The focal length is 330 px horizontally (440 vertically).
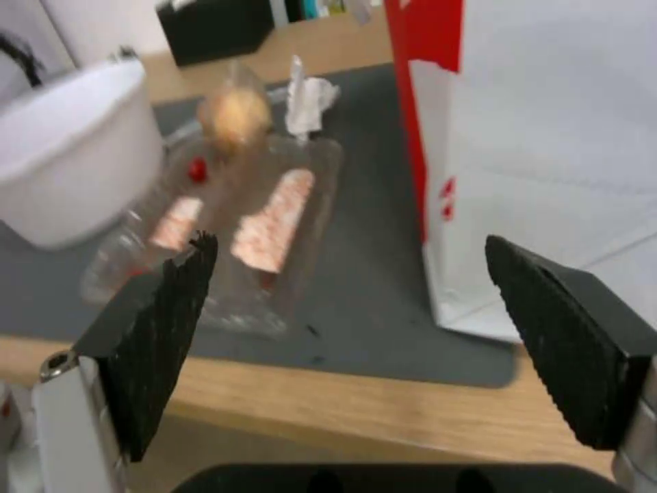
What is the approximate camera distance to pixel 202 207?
1.237ft

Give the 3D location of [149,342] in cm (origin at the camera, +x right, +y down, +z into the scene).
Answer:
(-4.7, 1.9, 8.4)

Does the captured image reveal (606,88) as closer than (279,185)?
Yes

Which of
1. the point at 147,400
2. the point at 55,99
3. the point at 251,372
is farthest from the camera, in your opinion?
the point at 55,99

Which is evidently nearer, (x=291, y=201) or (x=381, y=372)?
(x=381, y=372)

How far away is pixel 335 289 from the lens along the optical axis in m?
0.278

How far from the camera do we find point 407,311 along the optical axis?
248 millimetres

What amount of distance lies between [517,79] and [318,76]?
438 mm

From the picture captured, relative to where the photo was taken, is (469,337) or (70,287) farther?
(70,287)

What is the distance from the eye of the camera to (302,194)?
1.164 feet

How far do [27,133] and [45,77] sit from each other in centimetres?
49.0

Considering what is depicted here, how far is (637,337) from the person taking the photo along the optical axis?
73 millimetres

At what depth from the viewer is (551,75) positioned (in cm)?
13.9

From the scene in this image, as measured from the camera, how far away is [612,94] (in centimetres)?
13.2

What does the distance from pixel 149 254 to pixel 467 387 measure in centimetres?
32.6

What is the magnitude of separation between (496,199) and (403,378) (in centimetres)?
10.4

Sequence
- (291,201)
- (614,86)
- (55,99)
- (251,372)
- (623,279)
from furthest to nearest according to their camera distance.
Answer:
1. (55,99)
2. (291,201)
3. (251,372)
4. (623,279)
5. (614,86)

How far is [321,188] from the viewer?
1.180 ft

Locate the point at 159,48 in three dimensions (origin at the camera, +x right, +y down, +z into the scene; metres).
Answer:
(-0.492, -0.421, 0.935)

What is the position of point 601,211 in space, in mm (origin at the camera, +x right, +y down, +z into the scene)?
(123, -12, 150)

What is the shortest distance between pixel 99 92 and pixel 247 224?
36.4 cm

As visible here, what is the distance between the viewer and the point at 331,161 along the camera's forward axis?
1.264 ft

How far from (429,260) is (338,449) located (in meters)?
0.115
